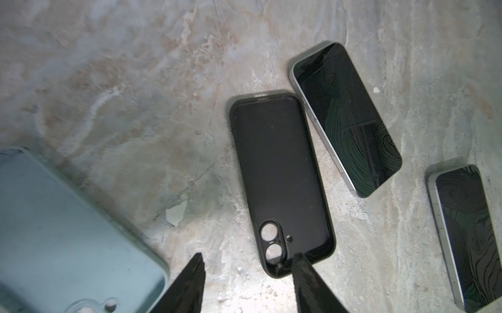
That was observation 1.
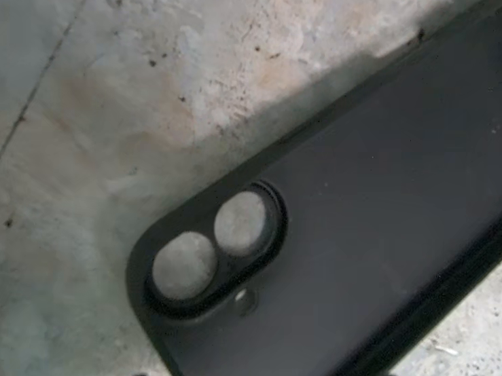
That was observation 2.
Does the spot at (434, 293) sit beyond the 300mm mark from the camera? No.
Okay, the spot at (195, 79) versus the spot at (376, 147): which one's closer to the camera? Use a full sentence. Checking the spot at (195, 79) against the spot at (376, 147), the one with less depth is the spot at (195, 79).
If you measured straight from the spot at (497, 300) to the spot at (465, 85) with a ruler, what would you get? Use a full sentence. The estimated distance from the spot at (465, 85) to the spot at (497, 300) is 75mm.
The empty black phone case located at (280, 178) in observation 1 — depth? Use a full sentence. The distance from the camera to the empty black phone case located at (280, 178) in observation 1 is 170mm.
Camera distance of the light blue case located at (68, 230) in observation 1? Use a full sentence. The light blue case located at (68, 230) in observation 1 lies at roughly 132mm from the camera.
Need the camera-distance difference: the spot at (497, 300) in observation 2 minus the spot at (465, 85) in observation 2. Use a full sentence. The front-to-back separation from the spot at (465, 85) in observation 2 back to the spot at (497, 300) in observation 2 is 23mm.
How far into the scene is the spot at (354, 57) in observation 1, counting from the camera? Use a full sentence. From the lens, the spot at (354, 57) in observation 1 is about 203mm away.
